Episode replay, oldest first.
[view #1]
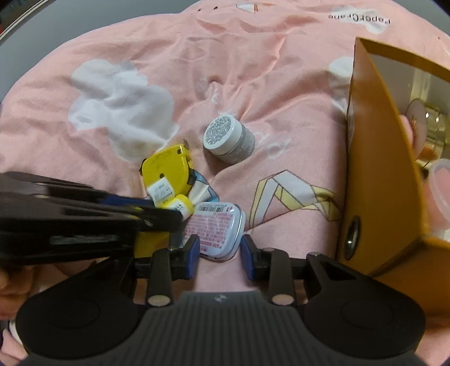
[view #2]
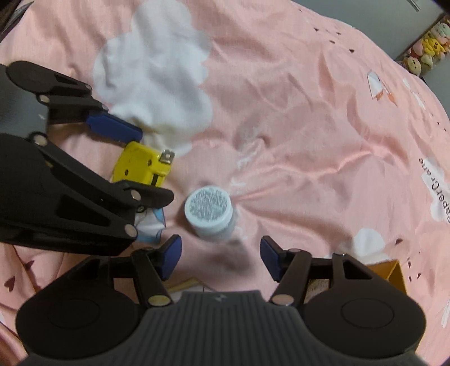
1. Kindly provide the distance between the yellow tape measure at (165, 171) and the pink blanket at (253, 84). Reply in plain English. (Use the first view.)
Around 6.0 inches, point to point.
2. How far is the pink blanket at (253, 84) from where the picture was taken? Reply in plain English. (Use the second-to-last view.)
Around 9.3 inches.
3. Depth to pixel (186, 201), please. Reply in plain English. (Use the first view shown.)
I'd say 7.5 inches.
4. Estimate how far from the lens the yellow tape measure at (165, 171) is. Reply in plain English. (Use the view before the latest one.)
Approximately 7.8 inches.
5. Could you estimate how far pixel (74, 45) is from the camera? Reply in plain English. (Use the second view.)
Roughly 4.3 inches from the viewpoint.
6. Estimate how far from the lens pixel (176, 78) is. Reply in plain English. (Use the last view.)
Depth: 6.5 inches.
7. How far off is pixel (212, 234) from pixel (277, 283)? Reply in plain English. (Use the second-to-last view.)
Roughly 3.8 inches.
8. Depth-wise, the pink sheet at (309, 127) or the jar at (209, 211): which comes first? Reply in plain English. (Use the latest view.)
The jar is in front.
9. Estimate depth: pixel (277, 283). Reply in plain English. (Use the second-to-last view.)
Approximately 2.6 inches.
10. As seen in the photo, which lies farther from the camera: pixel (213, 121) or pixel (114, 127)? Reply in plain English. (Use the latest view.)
Pixel (213, 121) is farther.
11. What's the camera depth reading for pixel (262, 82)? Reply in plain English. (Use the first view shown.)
Approximately 9.2 inches.
